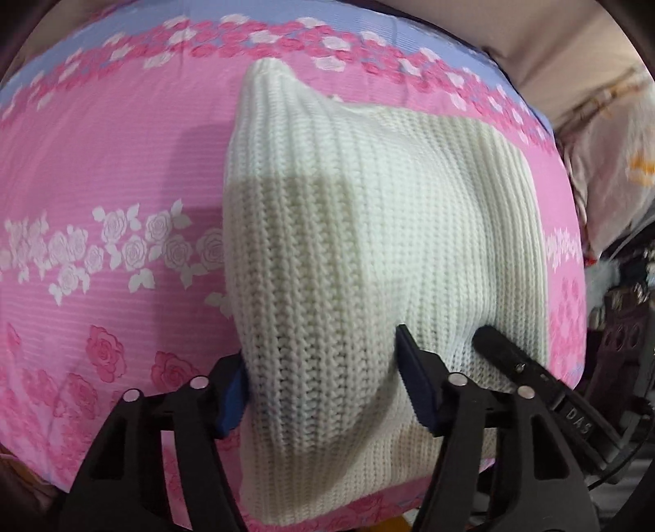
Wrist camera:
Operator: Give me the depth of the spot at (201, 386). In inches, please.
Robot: 2.8 inches.
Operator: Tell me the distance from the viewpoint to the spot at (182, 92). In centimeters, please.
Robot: 15.6 centimeters.
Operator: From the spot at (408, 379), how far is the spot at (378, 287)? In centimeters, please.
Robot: 4.0 centimeters.
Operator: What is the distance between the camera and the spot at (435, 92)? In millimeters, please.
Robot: 245 millimeters.
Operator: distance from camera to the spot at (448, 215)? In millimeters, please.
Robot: 134 millimeters.
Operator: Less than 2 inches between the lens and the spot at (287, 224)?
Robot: No.
